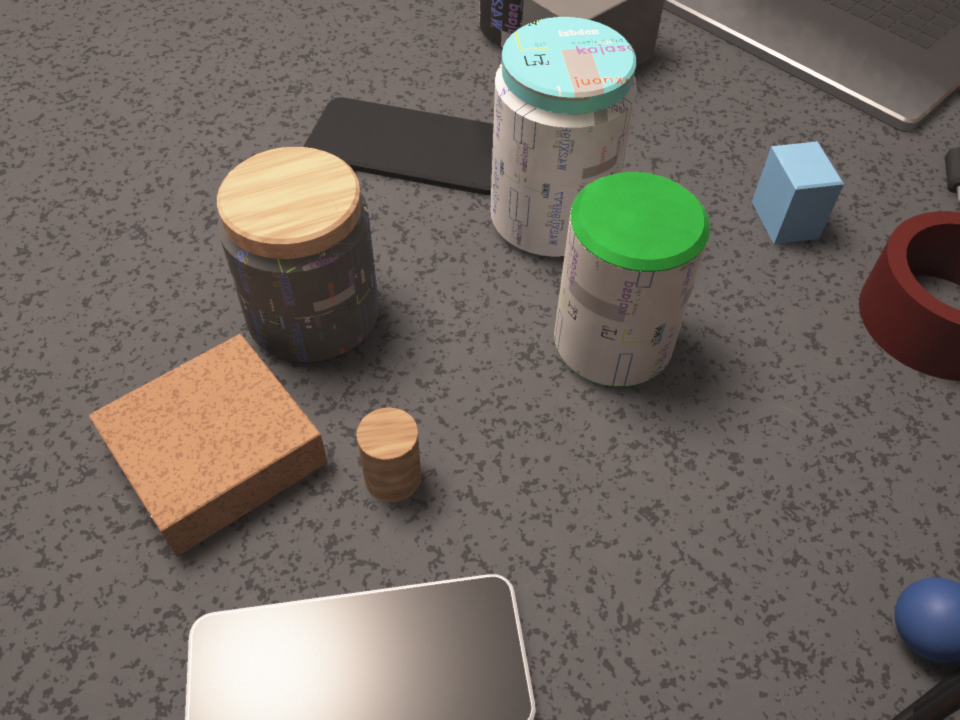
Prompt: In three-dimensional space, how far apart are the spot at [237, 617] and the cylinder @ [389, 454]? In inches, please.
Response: 4.3 in

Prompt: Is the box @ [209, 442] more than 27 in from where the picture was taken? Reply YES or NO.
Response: NO

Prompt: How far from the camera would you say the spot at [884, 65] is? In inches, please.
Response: The depth is 28.1 in.

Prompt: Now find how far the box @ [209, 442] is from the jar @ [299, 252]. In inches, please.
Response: 4.4 in or so.

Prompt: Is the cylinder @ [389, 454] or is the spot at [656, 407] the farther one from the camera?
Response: The spot at [656, 407] is the farther one.

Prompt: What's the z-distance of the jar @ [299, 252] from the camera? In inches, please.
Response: 18.2 in or so.

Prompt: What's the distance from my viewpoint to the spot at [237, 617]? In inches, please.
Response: Its depth is about 17.1 in.

